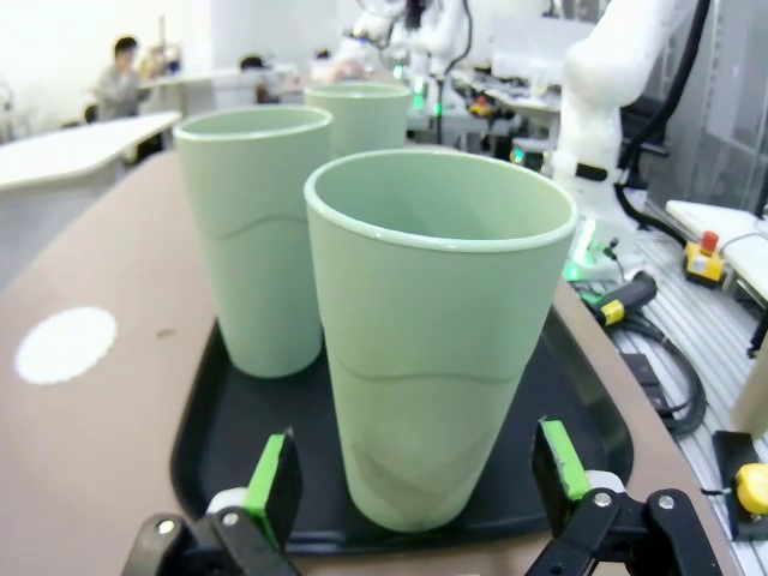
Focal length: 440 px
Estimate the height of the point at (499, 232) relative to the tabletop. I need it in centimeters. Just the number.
13.4
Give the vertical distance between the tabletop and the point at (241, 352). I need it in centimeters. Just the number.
2.2
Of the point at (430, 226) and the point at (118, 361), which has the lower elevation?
point at (118, 361)
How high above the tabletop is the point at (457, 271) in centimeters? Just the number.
15.3
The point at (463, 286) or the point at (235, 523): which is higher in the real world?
point at (463, 286)
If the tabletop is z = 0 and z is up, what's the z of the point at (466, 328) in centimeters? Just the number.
13.6
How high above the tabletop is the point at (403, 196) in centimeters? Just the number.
14.3
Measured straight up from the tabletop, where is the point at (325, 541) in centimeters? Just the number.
0.0
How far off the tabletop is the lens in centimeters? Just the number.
20.5
